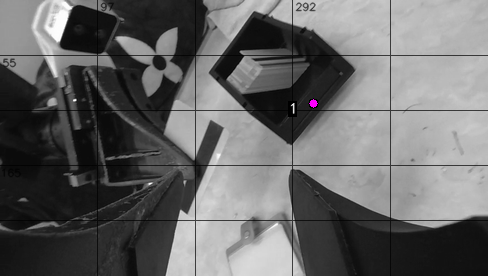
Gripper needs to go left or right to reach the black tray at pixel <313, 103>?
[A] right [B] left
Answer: A
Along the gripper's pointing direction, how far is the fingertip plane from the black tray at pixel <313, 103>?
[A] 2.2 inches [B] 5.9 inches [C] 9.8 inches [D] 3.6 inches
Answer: B
